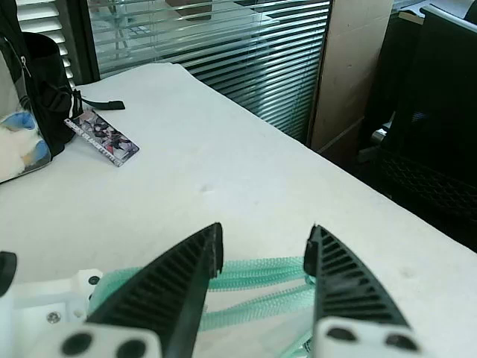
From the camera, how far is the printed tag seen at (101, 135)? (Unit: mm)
That's 482 mm.
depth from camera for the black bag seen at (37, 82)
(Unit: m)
It's 0.416 m away.
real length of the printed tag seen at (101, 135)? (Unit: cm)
Looks like 9.1 cm.
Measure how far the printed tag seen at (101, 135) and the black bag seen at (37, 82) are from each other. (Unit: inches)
About 4.0 in.
